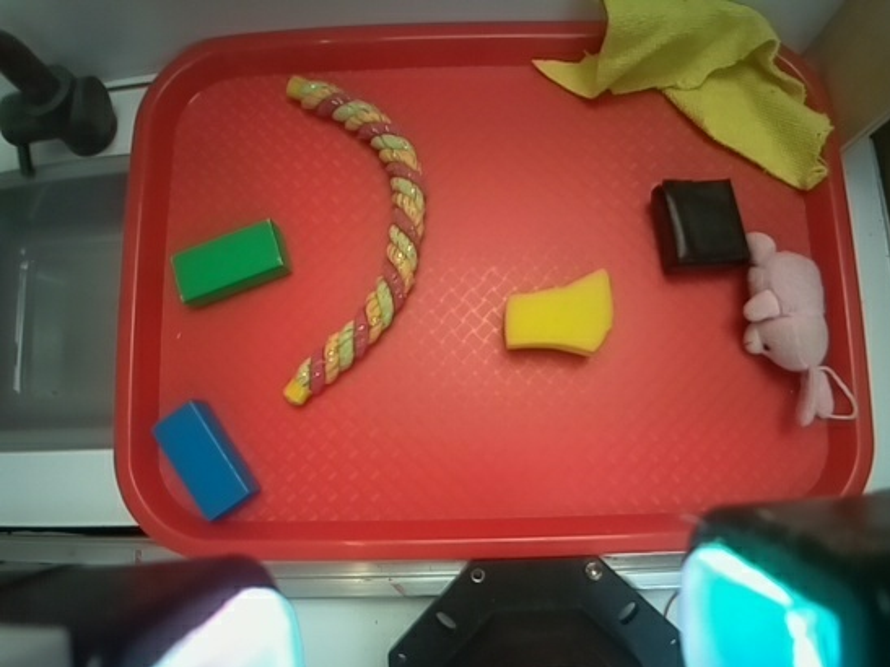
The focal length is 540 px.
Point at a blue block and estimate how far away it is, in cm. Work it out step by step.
Location: (197, 446)
Endpoints: (175, 412), (235, 505)
Apparent size = sqrt((235 - 175)^2 + (505 - 412)^2) = 111 px
Physical size: about 6.1 cm
Depth = focal length * physical size / apparent size = 540 * 6.1 / 111 = 29.7 cm
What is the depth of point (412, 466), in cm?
29.9
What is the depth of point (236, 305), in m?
0.307
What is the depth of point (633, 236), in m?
0.315
